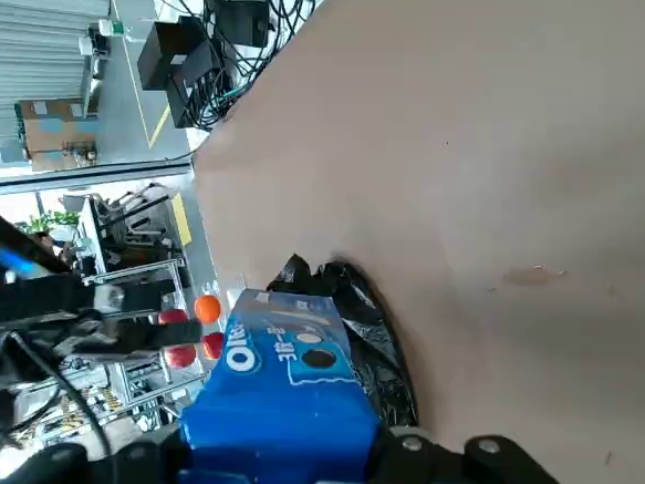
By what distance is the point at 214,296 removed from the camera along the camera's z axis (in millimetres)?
1146

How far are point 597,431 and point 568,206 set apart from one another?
24.7 cm

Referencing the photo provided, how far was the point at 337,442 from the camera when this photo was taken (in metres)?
0.117

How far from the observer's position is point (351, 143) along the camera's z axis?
70.6cm

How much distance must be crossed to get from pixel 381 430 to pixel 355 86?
63.0 centimetres

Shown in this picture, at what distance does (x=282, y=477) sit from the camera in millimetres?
118

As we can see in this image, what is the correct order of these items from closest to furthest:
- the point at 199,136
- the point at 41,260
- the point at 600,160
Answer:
the point at 41,260 → the point at 600,160 → the point at 199,136

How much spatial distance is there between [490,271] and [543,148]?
15.9cm

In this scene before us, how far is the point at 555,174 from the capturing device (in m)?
0.450

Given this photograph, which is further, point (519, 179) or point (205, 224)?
point (205, 224)

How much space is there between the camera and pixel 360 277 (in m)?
0.732

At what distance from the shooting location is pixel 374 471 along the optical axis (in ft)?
0.381

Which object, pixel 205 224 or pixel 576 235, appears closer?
pixel 576 235

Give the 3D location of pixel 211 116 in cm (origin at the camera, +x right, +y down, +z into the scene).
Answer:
(-28.2, -31.8, 109.0)

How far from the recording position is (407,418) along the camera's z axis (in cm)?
66.9

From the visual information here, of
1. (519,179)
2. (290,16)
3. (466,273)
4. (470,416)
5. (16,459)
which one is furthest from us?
(290,16)

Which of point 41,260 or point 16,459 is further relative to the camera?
point 41,260

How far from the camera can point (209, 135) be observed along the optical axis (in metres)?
1.182

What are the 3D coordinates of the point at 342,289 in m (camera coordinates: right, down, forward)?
(0.034, 0.083, 0.743)

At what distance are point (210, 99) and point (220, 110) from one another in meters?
0.034

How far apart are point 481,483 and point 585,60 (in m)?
0.442

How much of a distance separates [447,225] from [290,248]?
1.397 feet

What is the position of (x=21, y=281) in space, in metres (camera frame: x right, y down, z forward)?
(-0.227, 0.030, 0.317)
